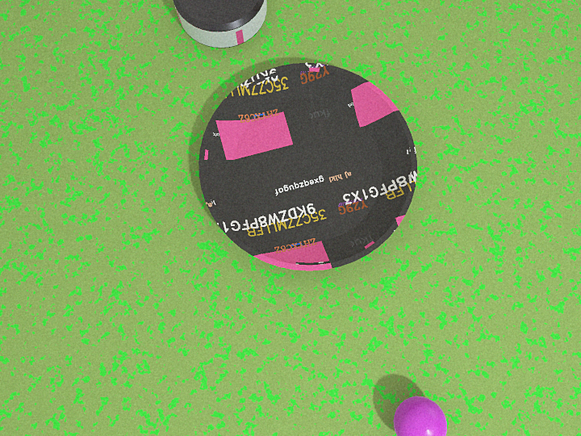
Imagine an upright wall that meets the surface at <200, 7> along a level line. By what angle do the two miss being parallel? 90 deg.
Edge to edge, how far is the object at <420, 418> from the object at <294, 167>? 11.3 cm.
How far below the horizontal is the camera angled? 77 deg.
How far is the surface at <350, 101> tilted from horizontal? 36 deg.
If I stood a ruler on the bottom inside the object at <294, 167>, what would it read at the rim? 1.7 cm.
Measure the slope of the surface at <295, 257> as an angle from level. 39 deg.
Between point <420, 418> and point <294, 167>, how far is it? 22.7 cm.
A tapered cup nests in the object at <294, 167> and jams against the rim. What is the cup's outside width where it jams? 17.8 cm.
